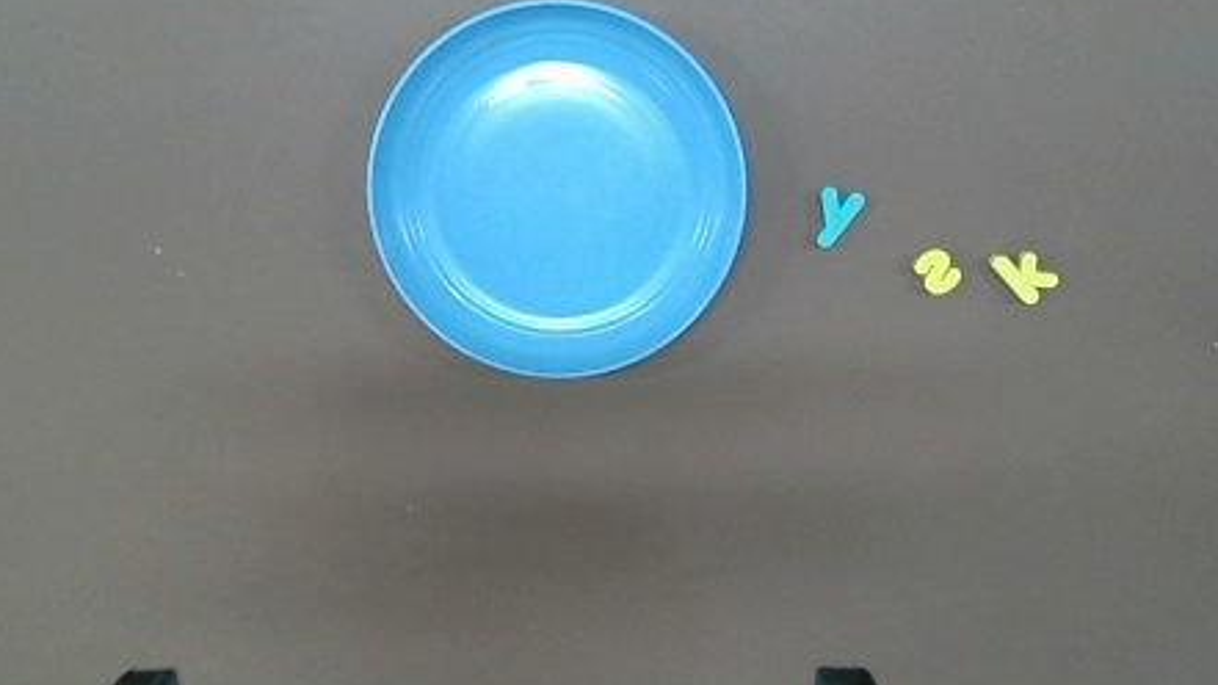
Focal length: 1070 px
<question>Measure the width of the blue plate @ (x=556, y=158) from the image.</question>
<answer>197 mm or so.</answer>
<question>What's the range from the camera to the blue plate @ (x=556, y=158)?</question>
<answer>The depth is 571 mm.</answer>
